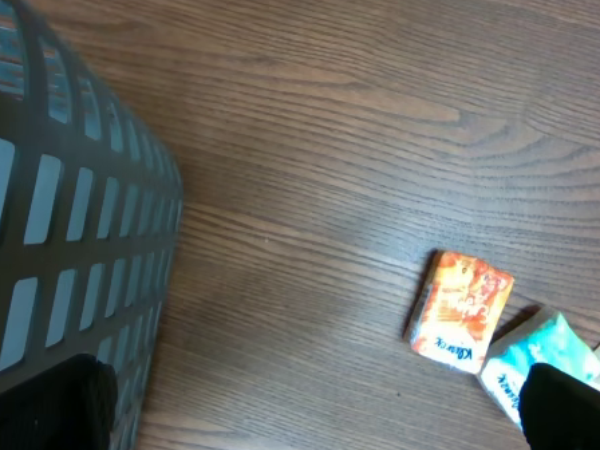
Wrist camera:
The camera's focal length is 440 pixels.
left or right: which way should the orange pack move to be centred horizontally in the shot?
left
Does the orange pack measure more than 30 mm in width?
yes
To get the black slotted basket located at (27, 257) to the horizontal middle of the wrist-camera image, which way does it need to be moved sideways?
right
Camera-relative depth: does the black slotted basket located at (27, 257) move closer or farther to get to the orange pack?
farther
